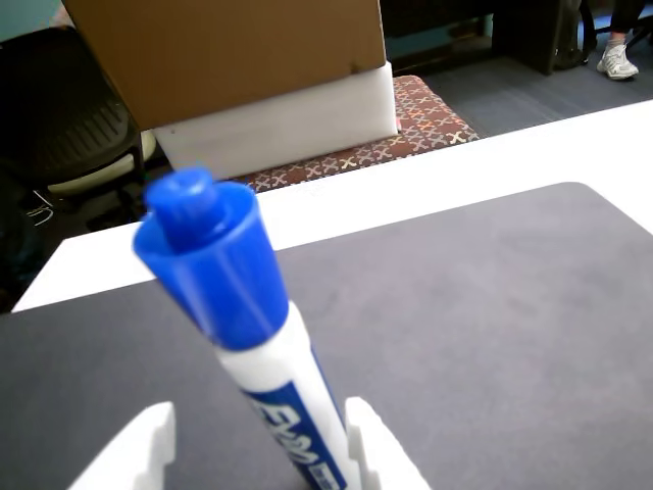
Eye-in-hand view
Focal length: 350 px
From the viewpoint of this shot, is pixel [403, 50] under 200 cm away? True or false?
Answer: false
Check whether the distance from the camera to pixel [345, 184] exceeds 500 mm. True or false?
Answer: false
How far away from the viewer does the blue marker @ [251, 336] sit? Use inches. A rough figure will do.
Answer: about 2 in
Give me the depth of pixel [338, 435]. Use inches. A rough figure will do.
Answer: about 4 in
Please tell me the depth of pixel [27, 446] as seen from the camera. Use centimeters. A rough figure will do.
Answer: about 16 cm
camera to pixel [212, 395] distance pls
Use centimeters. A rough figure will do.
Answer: about 16 cm
